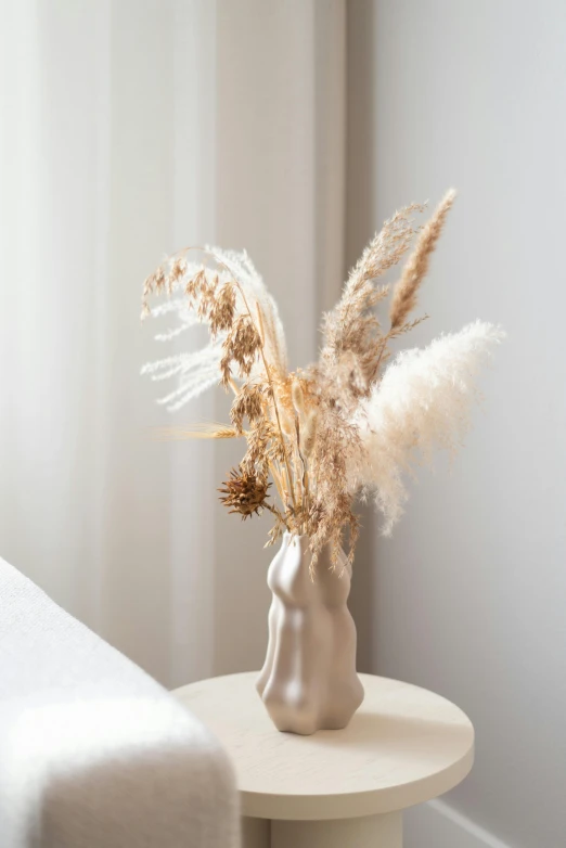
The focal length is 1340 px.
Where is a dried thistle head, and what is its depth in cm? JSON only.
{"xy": [244, 492], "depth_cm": 170.1}
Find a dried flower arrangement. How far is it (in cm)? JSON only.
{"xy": [327, 396], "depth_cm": 159.4}
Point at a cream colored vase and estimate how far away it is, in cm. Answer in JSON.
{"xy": [310, 644], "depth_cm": 171.4}
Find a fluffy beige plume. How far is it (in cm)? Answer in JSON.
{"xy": [420, 410], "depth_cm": 159.5}
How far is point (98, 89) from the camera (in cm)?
223.9
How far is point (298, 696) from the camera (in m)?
1.71
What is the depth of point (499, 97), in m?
2.16
